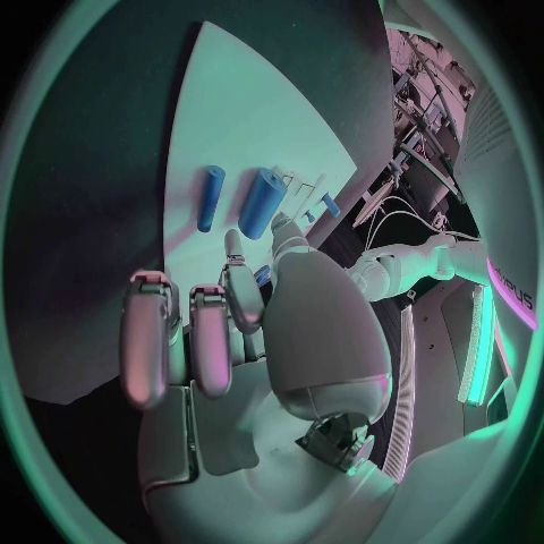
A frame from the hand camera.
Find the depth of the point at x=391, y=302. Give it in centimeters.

~225.9 cm

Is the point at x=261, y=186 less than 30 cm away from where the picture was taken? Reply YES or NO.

YES

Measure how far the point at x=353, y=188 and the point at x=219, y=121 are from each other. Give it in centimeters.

~47.6 cm

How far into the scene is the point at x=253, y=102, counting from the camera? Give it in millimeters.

~86 mm

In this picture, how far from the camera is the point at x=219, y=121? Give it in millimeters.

~84 mm

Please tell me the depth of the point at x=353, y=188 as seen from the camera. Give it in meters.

~0.421 m

